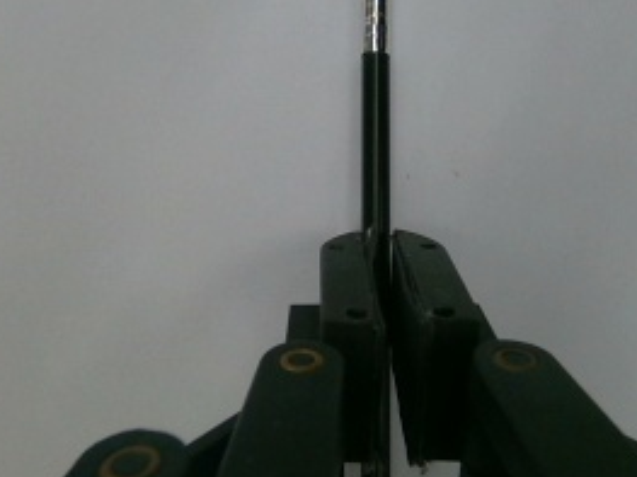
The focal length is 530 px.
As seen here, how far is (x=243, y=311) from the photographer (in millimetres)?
109

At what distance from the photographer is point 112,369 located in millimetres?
109

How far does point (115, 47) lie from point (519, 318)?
104mm

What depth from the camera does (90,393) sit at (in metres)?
0.109

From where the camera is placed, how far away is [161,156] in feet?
0.372

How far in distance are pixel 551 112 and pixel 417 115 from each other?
0.028m

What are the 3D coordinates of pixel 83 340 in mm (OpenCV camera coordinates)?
(-49, 21, 110)

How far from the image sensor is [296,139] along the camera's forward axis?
112mm

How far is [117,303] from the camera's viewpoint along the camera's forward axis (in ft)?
0.363

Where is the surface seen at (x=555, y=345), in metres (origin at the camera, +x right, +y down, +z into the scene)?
(0.048, 0.022, 0.106)

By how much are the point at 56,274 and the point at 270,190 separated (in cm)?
4.9

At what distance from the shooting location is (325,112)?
0.113 meters

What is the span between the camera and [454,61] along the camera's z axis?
4.44 inches

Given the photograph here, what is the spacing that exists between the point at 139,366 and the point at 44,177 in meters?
0.046
